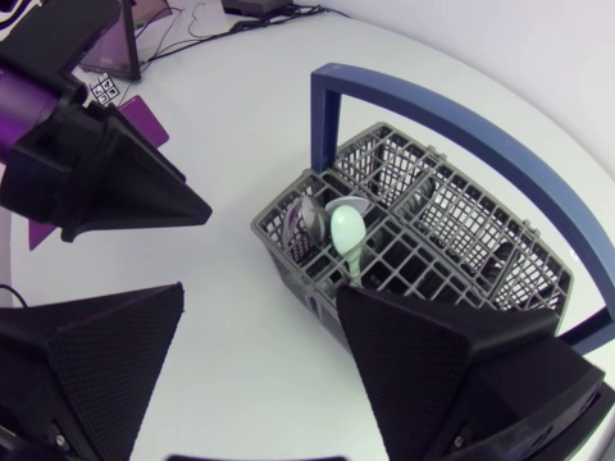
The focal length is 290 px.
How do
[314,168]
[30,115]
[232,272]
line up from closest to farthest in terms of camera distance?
[30,115] < [314,168] < [232,272]

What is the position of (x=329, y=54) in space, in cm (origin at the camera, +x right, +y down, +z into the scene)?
(5.8, -36.2, 52.5)

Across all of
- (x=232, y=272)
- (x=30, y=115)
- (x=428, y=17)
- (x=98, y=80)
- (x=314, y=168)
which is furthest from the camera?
(x=98, y=80)

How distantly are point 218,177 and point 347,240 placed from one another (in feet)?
0.860

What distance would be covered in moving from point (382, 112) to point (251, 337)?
369 mm

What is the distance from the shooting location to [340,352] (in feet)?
0.862

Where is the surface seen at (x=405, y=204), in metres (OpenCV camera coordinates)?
(0.069, -0.018, 0.197)

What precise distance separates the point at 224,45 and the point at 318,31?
24.0 cm

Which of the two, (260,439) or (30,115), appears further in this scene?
(260,439)

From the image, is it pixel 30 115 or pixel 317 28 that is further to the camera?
pixel 317 28

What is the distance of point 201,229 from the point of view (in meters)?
0.343

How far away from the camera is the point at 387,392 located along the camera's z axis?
7.1 centimetres

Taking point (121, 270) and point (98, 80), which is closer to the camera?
point (121, 270)

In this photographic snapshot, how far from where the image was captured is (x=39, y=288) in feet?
1.029

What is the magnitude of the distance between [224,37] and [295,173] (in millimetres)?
554

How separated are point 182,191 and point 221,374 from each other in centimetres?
20.8

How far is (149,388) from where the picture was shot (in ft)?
0.239

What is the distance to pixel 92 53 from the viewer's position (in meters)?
0.633

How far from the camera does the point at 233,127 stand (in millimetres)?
432

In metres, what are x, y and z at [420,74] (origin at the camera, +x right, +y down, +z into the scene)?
(0.226, -0.287, 0.468)

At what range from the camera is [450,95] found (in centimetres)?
43.4

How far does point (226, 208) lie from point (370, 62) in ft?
1.338

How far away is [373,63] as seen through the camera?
0.496 meters
